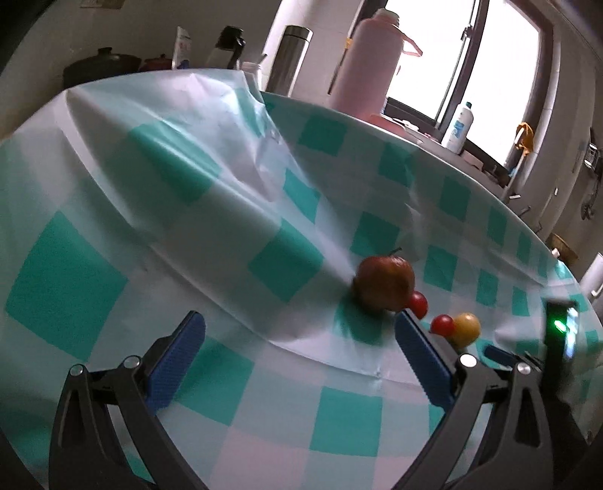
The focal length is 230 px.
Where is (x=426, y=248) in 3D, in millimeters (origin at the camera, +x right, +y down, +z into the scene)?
(174, 0, 288)

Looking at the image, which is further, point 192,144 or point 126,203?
point 192,144

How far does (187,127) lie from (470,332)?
0.35 metres

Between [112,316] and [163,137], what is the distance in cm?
10.6

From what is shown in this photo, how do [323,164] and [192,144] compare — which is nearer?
[192,144]

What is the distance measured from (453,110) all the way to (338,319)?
1.06 metres

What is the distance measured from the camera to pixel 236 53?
0.32 metres

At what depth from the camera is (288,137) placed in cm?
29.3

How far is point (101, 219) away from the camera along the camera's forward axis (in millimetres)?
85

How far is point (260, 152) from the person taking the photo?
0.691 feet

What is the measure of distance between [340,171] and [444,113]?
920mm

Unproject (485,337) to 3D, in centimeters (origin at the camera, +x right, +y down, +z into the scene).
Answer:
(29.1, 14.0, 25.7)

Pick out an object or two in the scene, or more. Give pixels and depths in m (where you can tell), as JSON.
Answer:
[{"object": "steel flask", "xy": [288, 57], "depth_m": 0.389}, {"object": "apple", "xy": [385, 283], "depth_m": 0.211}, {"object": "pink jug", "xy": [368, 64], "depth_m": 0.383}, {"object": "dark pot", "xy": [100, 67]}, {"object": "cloth", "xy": [188, 180], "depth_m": 0.119}, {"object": "white bottle", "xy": [458, 126], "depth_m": 0.701}]

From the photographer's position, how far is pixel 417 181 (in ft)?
0.96

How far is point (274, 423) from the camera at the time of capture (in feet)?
0.42

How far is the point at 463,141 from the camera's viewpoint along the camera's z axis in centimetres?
72.9

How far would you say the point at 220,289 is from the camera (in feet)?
0.48

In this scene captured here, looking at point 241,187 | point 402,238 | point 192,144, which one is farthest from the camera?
point 402,238
